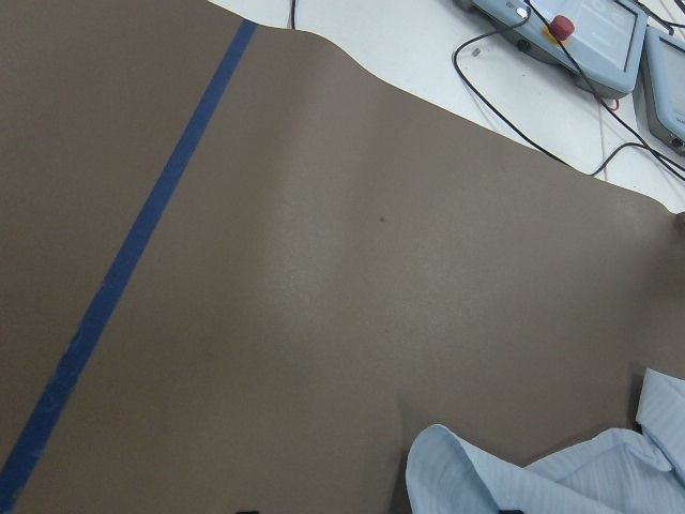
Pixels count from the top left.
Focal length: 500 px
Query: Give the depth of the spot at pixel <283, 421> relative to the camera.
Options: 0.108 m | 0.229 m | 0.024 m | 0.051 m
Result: 0.229 m
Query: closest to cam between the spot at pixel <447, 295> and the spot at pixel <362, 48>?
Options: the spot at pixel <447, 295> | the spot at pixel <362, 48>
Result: the spot at pixel <447, 295>
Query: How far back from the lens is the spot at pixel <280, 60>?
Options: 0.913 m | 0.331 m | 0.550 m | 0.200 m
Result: 0.331 m
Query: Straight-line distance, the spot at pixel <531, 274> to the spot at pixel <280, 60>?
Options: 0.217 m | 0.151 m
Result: 0.217 m
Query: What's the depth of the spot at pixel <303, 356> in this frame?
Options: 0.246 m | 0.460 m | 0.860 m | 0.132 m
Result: 0.246 m
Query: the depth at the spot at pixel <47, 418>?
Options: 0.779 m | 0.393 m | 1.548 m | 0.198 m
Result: 0.198 m
